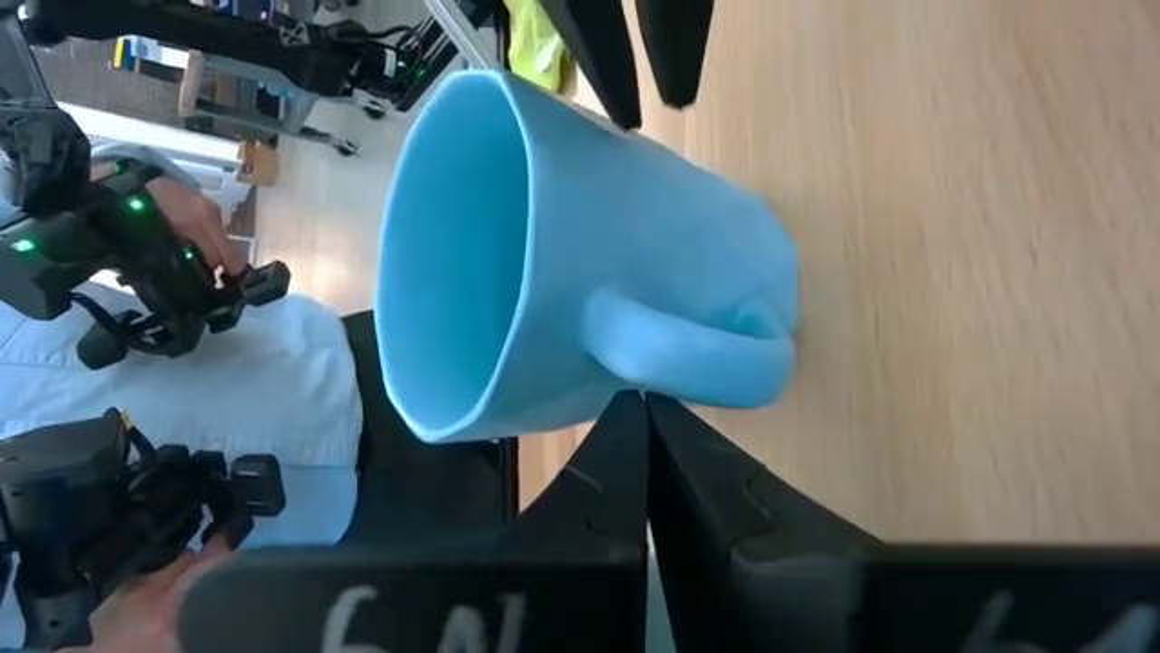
width of the light-blue mug less than 10 centimetres? (yes/no)
Answer: yes
Thinking about the green cloth at (537,53), would the handle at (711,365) need to go farther away from the camera or closer to the camera to end up in the same spot?
Answer: farther
Imagine sliding the light-blue mug at (589,269) to where the green cloth at (537,53) is: how far left/right, up/down and forward/back does it go, by the camera's axes? Measure in cm. Use signs: + is right and down and forward.
Answer: [-4.1, -24.1, 44.1]
On the screen, to get to the handle, which vertical direction does the green cloth at (537,53) need to take?
Answer: down
